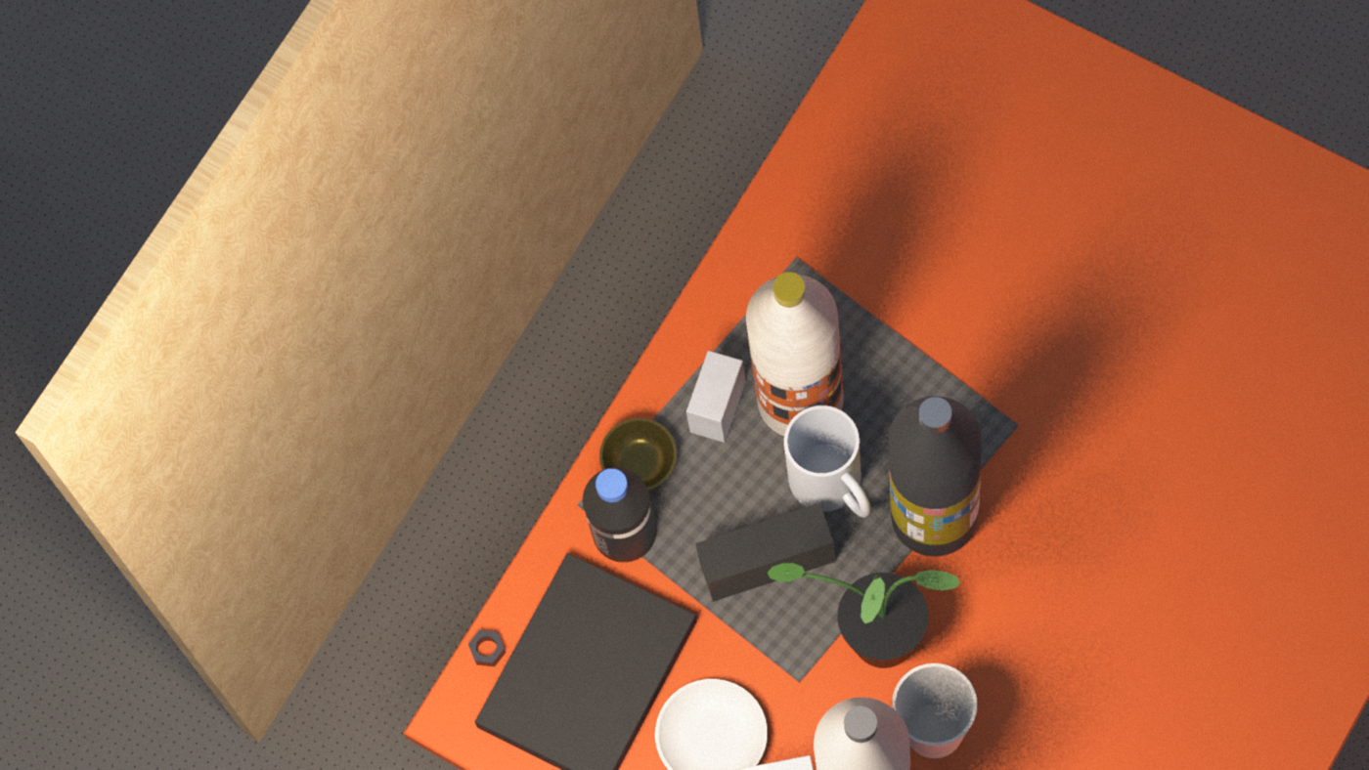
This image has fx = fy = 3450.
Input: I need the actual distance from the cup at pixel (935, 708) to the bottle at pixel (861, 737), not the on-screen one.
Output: approx. 1.1 ft
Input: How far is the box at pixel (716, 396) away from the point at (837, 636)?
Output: approx. 0.9 ft
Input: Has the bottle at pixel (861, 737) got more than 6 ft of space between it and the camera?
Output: yes
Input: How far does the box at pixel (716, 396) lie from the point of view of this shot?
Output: approx. 11.4 ft
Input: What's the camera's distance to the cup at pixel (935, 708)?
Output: approx. 11.2 ft
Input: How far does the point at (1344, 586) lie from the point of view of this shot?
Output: approx. 11.2 ft
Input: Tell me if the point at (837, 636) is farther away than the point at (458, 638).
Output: no
